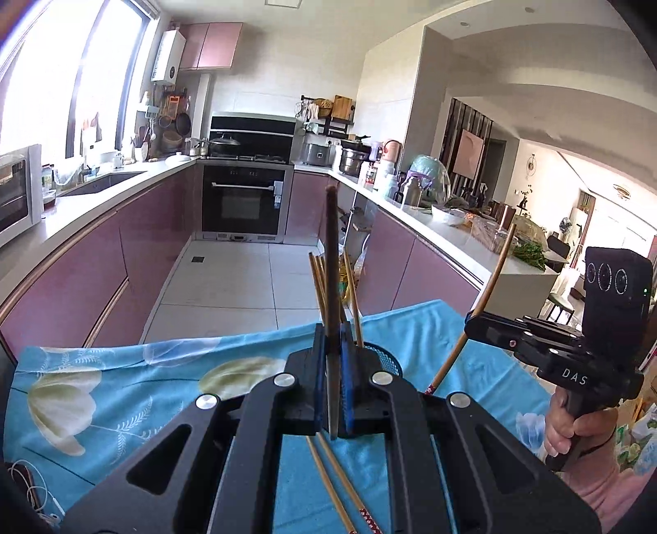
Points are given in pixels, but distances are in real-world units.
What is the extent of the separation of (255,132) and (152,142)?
1060 millimetres

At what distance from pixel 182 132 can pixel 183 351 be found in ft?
8.722

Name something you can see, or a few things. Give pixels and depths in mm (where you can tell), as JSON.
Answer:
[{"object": "dark chopstick", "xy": [331, 263], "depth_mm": 110}, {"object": "blue-clothed worktop", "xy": [122, 378]}]

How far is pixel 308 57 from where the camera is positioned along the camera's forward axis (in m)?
2.084

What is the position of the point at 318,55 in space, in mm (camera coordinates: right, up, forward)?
(-143, 2334, 2093)

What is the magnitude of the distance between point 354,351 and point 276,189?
2.295 meters

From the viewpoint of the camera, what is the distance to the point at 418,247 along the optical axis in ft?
3.310

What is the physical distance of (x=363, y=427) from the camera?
67 millimetres

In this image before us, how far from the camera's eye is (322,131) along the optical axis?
2518 mm

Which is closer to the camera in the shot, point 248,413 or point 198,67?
point 248,413

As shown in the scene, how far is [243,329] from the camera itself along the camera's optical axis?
138.1 cm

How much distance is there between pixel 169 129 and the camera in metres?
1.921

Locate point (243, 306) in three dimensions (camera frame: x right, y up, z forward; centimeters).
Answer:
(-56.3, -26.5, 155.7)

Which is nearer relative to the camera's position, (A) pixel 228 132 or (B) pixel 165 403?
(B) pixel 165 403

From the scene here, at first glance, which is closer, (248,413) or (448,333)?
(248,413)

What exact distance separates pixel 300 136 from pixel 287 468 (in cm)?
282.2

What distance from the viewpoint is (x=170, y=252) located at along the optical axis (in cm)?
157.0

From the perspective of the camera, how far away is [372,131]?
211.2 cm
